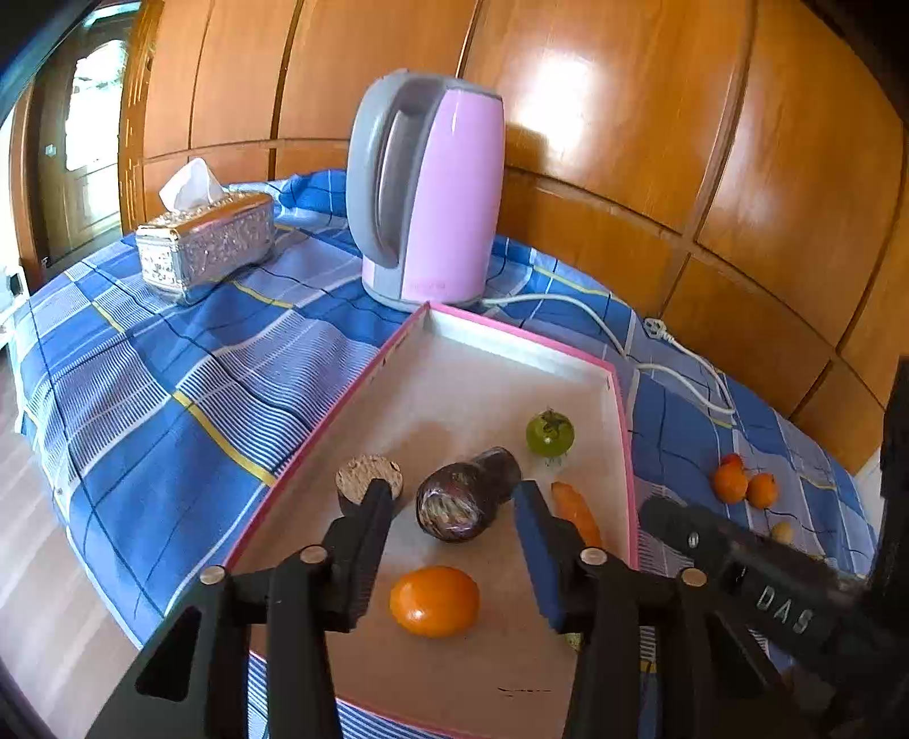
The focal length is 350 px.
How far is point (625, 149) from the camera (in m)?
0.346
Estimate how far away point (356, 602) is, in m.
0.067
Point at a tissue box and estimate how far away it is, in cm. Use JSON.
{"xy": [205, 244], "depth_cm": 29.1}
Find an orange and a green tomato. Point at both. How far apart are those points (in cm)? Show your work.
Orange: pixel (434, 599), depth ≈ 12.8 cm
Green tomato: pixel (549, 433), depth ≈ 21.7 cm
Difference across the image ≈ 9.3 cm
Depth difference = 21.7 - 12.8 = 8.9 cm
Distance = √(difference across the image² + depth difference²) = √(9.3² + 8.9²) = 12.9 cm
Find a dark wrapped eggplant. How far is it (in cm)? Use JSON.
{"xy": [468, 494], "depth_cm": 17.6}
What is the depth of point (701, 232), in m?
0.367
